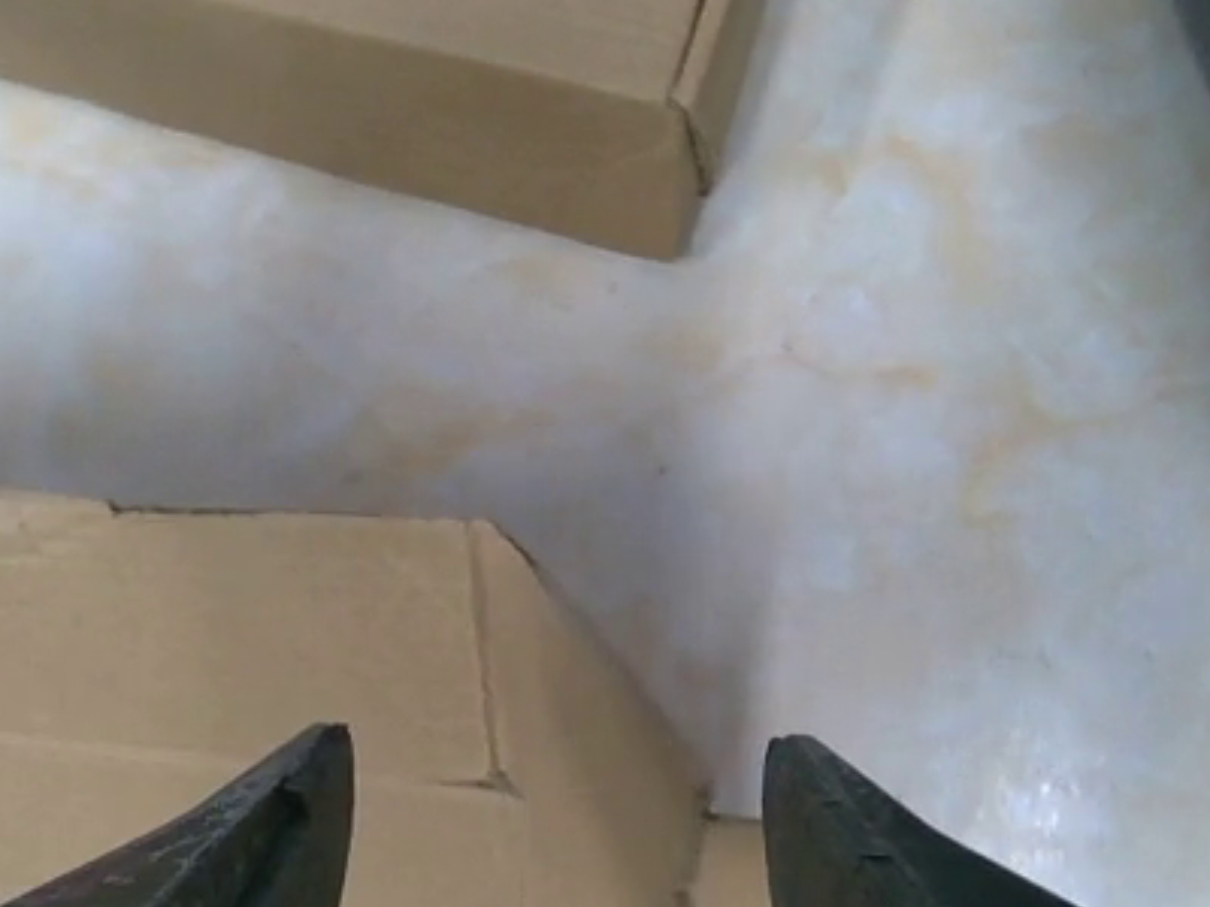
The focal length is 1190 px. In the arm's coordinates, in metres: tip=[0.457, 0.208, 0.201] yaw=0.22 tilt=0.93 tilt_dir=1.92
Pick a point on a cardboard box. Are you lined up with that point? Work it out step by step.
Cardboard box: at (509, 43)
Going straight down, the gripper lands at: (657, 712)
Error right in the image ≈ -0.028 m
Error up in the image ≈ 0.149 m
Image right, in the arm's axes = (cos(yaw), sin(yaw)) = (cos(0.22), sin(0.22)) = (0.976, 0.218)
Image up, in the arm's axes = (-sin(yaw), cos(yaw)) = (-0.218, 0.976)
Move = error right · image right + error up · image up = -0.028 · (0.976, 0.218) + 0.149 · (-0.218, 0.976) = (-0.060, 0.139) m
Target = tip + move = (0.457, 0.208) + (-0.060, 0.139) = (0.397, 0.347) m
Length of the move = √((-0.060)² + 0.139²) = 0.151 m
Lined up (within 0.02 m)? 0.151 ≥ 0.02, so no
